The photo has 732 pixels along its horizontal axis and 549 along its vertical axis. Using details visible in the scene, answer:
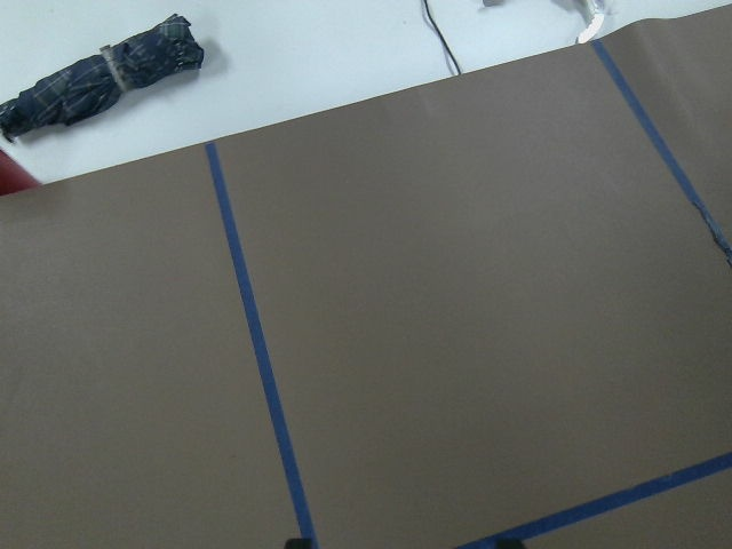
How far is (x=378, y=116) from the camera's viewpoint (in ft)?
1.704

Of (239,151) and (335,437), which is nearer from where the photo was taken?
(335,437)

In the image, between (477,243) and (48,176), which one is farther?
(48,176)

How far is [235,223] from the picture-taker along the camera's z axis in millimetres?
486

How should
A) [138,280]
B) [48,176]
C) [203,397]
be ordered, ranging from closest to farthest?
[203,397], [138,280], [48,176]

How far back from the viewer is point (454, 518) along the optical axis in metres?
0.399

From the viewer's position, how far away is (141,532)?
15.83 inches

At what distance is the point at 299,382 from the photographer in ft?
1.430

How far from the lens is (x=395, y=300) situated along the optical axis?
457 mm

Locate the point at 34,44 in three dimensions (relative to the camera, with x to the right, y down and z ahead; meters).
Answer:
(-0.384, -0.270, 0.611)

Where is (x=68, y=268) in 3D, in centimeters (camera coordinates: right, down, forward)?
(-26.7, -0.8, 47.6)

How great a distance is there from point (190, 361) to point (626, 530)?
14.25 inches

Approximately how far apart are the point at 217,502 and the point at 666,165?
48.7cm

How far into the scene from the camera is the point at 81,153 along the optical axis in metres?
0.567

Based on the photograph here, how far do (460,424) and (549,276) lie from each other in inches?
5.90

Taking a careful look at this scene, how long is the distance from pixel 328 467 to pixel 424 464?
7.5 cm

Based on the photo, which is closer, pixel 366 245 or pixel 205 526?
pixel 205 526

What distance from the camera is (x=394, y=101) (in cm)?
52.4

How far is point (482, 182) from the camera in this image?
1.615 ft

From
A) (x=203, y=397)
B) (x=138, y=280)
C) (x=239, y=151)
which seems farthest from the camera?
(x=239, y=151)

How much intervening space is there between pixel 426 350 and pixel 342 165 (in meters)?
0.191

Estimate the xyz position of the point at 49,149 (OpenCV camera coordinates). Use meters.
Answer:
(-0.342, -0.139, 0.573)

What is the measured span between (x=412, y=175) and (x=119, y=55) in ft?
1.188
